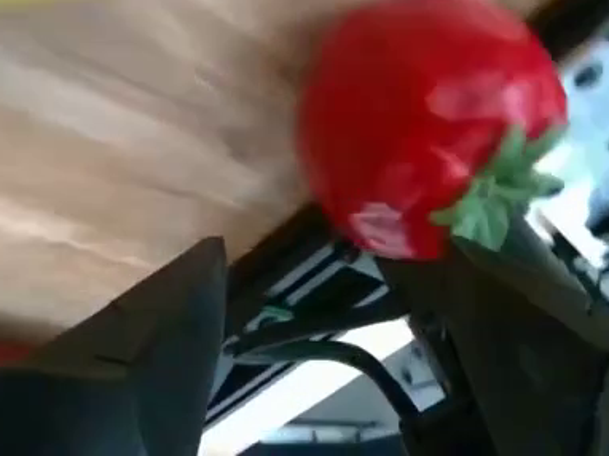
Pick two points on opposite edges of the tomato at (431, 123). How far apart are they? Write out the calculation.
Physical size ≈ 6.3 cm
Edge pixels: (298, 113), (559, 133)
Size in the image = √((559 − 298)² + (133 − 113)²) = 262 px
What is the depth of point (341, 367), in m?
0.321
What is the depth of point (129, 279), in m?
0.200
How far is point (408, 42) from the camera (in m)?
0.118
